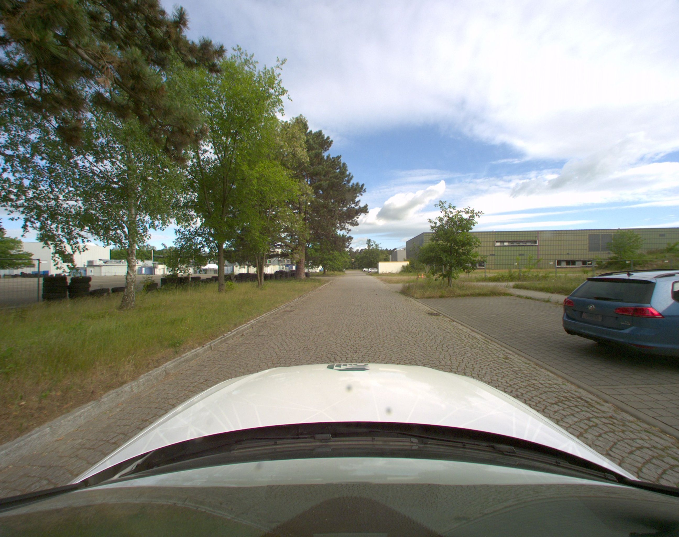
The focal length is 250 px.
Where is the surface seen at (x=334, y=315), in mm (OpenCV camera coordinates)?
(-325, 1624, 8615)

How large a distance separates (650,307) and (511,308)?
6.09 metres

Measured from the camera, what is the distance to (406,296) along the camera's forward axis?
573 inches

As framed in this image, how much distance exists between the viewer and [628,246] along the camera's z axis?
1832 inches

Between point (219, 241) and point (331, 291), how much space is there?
27.0 ft

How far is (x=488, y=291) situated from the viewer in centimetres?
1345

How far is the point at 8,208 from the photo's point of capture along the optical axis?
687 cm

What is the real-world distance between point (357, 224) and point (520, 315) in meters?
23.0

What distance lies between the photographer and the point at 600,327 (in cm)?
429

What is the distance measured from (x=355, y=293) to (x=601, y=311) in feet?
41.4

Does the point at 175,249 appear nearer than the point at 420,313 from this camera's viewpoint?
No

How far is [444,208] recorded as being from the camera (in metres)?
15.1

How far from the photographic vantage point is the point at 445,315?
29.3 feet

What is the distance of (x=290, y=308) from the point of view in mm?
10874

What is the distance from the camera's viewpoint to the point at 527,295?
12682 millimetres

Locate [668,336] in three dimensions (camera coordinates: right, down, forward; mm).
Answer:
(4745, 995, 3721)

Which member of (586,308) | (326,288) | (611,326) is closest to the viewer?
(611,326)

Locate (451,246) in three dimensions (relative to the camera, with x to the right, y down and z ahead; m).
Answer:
(6.36, -1.17, 15.04)

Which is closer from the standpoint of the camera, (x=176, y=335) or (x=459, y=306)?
(x=176, y=335)

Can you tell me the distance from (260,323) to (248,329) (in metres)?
0.80

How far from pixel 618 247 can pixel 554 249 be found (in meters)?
16.1

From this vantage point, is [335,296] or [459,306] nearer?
[459,306]

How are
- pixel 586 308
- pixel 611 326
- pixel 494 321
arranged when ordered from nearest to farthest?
pixel 611 326 → pixel 586 308 → pixel 494 321
